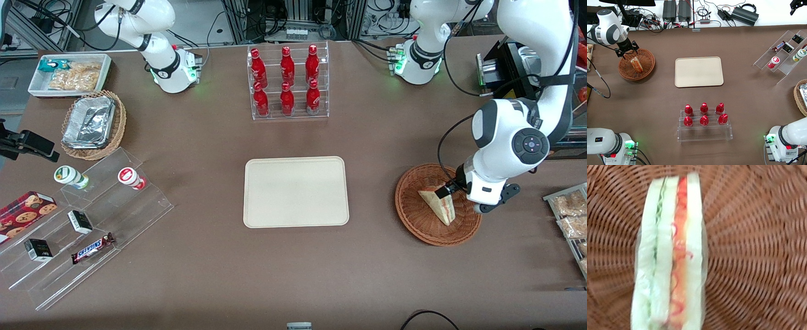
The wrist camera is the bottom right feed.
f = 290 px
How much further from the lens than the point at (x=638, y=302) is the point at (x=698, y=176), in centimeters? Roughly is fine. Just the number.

8

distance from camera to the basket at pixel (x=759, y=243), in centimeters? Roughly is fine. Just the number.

29

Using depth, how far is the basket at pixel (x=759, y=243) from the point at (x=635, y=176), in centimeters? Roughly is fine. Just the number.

14

